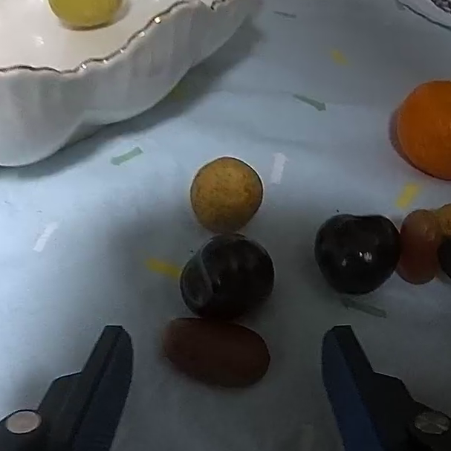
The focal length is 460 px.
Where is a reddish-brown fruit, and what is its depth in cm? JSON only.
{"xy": [215, 351], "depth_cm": 12.5}
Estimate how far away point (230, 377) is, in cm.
12.4
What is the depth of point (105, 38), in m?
0.254
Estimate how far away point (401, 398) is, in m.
0.082
